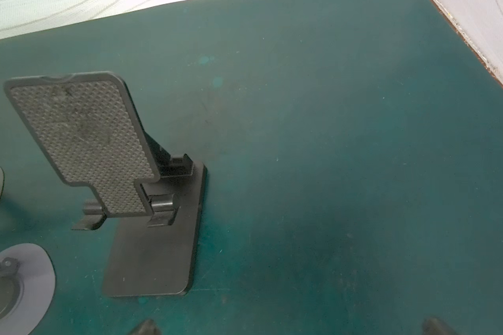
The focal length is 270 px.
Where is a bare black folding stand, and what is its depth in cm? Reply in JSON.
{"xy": [78, 114], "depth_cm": 15.6}
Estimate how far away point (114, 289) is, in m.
0.21
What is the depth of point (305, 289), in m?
0.21
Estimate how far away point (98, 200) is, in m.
0.19
